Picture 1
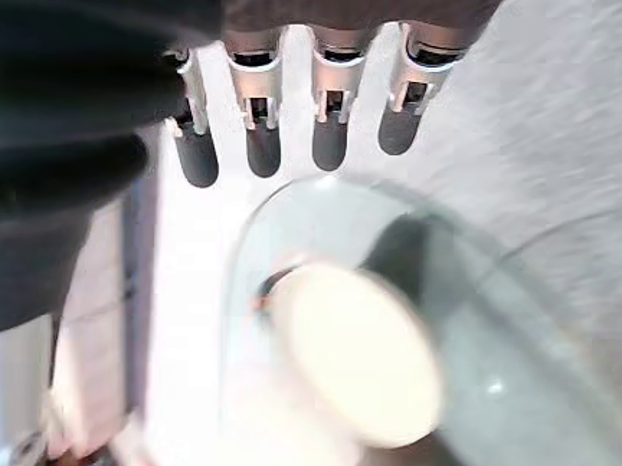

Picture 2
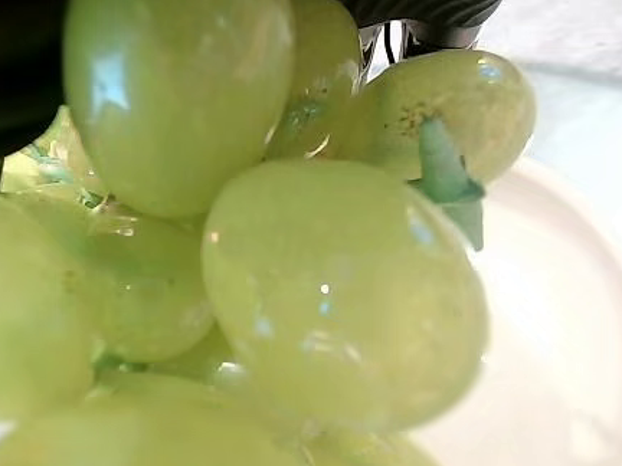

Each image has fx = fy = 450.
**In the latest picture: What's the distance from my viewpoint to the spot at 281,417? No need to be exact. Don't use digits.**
sixty-two millimetres

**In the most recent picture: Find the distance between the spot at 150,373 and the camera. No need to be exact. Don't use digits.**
sixty-two millimetres

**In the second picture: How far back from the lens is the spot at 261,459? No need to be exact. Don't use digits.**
sixty millimetres

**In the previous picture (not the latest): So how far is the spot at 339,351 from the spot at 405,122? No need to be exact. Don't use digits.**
three hundred forty-four millimetres

